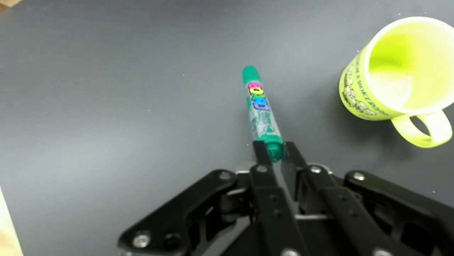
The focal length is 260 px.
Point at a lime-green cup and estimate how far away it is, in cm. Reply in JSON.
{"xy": [396, 83], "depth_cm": 31.4}
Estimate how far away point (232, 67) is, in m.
0.35
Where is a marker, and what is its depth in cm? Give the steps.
Pixel: (264, 125)
Endpoints: (249, 118), (271, 110)
Apparent size = √((271 - 249)² + (118 - 110)²) = 23 px
Actual size ≈ 1.7 cm
Depth = focal length × actual size / apparent size = 260 × 1.7 / 23 = 19.2 cm
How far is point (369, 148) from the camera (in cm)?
32.4
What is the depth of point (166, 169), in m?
0.36
